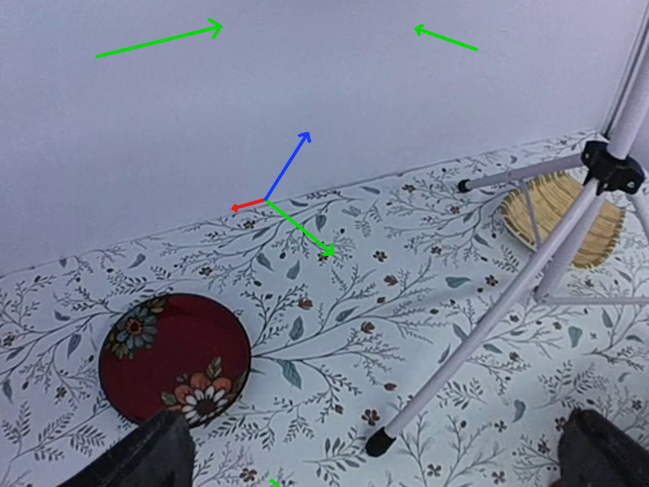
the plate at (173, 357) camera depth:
41.9 centimeters
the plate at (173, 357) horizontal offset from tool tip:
left: 20.4 centimeters
